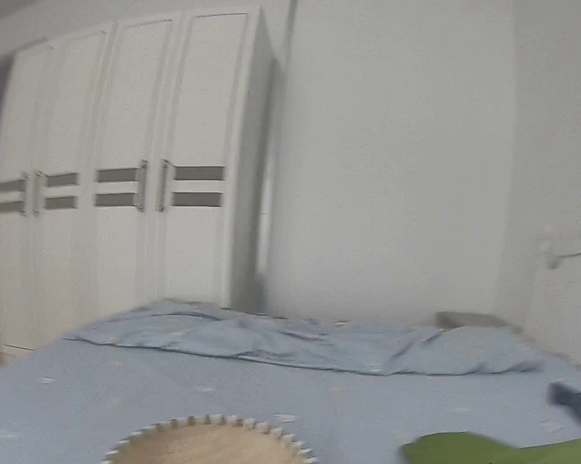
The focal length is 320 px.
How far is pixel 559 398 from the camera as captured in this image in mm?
571

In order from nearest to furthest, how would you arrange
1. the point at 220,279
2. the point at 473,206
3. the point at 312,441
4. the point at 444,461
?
the point at 444,461, the point at 312,441, the point at 220,279, the point at 473,206

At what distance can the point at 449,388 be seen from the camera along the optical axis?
27.52 inches

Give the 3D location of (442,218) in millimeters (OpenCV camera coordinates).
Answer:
(936, -118, 1860)

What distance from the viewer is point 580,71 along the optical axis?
3.700 ft

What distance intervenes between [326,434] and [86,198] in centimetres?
158.1

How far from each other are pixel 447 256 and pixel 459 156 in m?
0.65

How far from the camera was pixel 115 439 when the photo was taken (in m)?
0.44

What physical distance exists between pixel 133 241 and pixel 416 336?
131.4 centimetres

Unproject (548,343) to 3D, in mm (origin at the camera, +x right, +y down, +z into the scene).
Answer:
(1192, 455, 1104)

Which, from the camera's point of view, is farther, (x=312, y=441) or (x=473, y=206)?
(x=473, y=206)

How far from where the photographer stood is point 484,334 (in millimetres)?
1000

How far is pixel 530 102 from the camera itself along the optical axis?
1.62m

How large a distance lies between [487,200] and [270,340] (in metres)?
1.70

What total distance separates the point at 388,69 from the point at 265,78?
77.2 centimetres

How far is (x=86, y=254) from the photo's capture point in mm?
1495

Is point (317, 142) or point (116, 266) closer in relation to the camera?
point (116, 266)

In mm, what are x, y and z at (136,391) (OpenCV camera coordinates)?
(-360, 335, 626)

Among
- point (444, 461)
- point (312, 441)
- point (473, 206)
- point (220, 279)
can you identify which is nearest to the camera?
point (444, 461)

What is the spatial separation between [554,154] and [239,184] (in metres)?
1.60

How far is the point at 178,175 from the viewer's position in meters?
1.47

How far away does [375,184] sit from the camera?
190.9 cm

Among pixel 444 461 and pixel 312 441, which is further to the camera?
pixel 312 441
